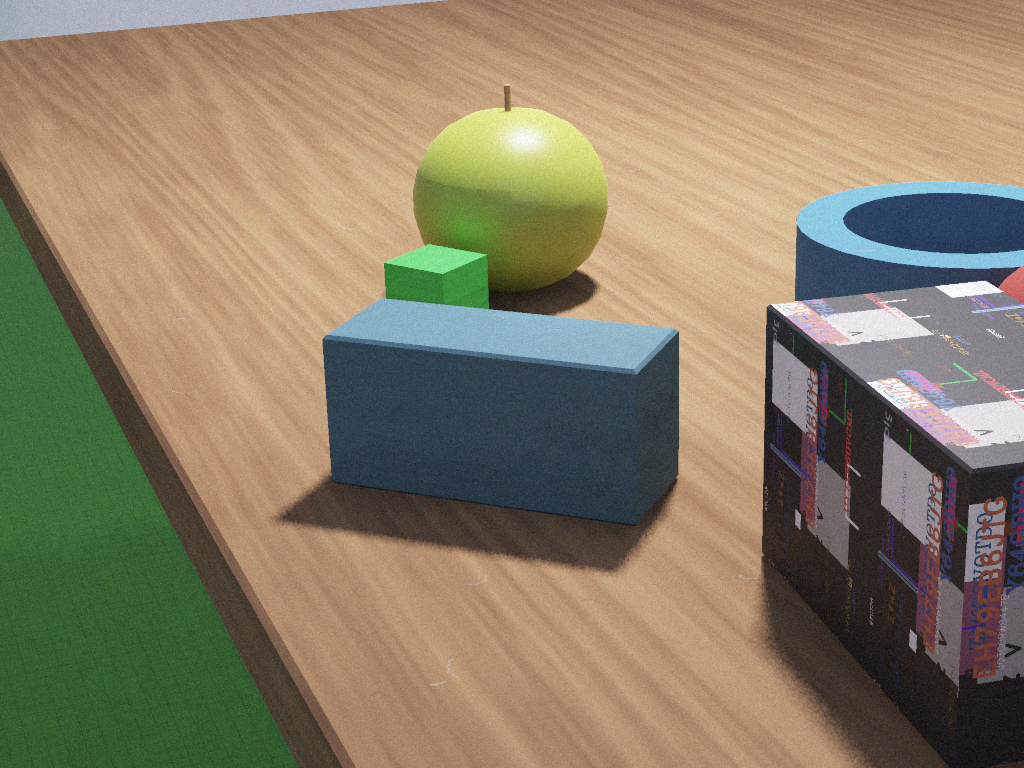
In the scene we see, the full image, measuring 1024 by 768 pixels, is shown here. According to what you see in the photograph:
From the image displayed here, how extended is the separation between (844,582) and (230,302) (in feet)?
1.148

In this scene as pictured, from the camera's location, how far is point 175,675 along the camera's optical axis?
2117mm

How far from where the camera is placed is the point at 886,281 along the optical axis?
618mm

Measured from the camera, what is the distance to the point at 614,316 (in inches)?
28.44

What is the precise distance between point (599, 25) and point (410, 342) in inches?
30.74

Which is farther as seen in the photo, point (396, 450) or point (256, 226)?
point (256, 226)

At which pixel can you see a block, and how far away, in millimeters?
[504, 408], 549 millimeters

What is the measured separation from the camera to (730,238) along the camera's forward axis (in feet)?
2.672

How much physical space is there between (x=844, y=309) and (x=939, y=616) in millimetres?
104

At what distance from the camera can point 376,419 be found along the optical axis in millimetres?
567

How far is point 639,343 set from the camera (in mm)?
550

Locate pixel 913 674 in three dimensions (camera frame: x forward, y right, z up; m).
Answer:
(0.436, 0.091, -0.066)

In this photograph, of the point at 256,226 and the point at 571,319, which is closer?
the point at 571,319

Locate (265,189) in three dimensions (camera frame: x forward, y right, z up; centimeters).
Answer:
(91.4, -11.7, 9.3)

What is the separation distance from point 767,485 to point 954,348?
0.074 m

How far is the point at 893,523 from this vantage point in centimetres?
43.8

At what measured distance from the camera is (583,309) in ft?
2.399

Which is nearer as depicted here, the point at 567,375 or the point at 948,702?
the point at 948,702
